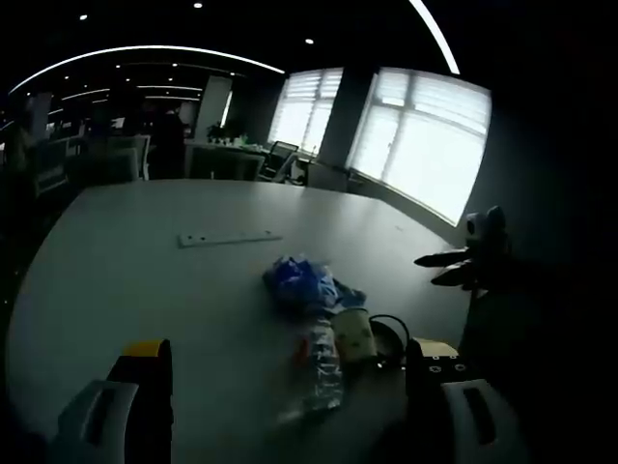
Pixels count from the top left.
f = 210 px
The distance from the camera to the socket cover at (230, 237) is 0.496 meters.
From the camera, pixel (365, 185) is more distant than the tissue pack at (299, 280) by 2.271 meters.
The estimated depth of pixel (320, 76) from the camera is 2.942 meters.
